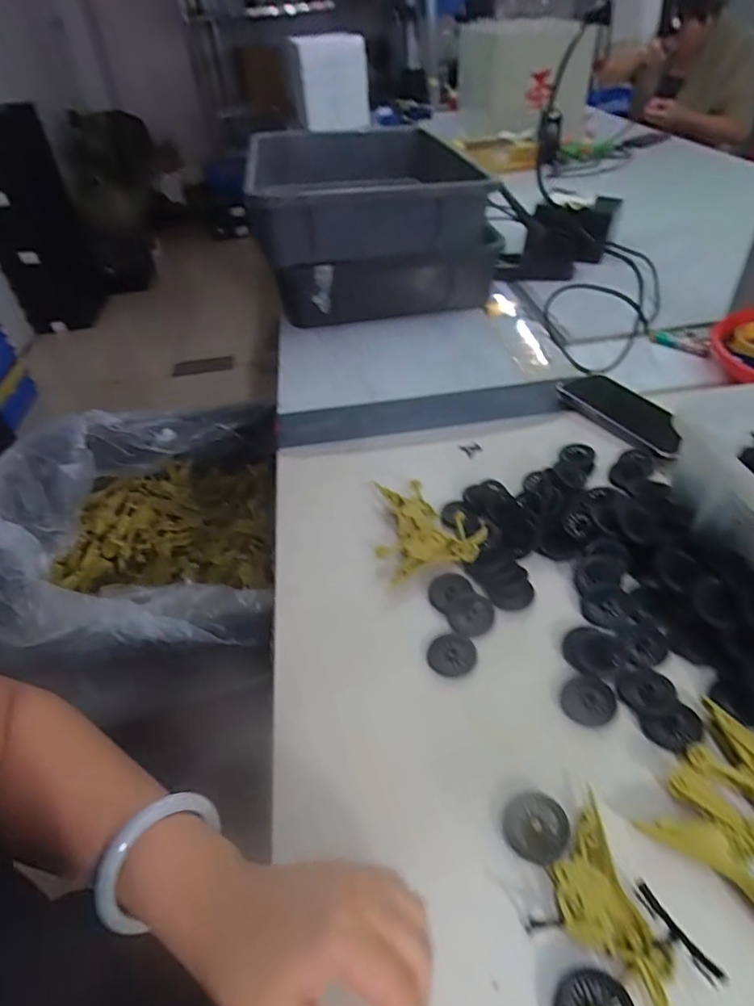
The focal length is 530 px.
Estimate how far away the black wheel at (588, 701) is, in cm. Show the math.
Opposite edges: (559, 701), (617, 701)
Physical size ≈ 4.1 cm
Size in the image = 617 - 559 = 58 px
Depth = focal length × physical size / size in the image = 530 × 4.1 / 58 = 37.5 cm
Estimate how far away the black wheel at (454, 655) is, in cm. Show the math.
Opposite edges: (425, 655), (477, 655)
Physical size ≈ 4.1 cm
Size in the image = 477 - 425 = 52 px
Depth = focal length × physical size / size in the image = 530 × 4.1 / 52 = 41.8 cm
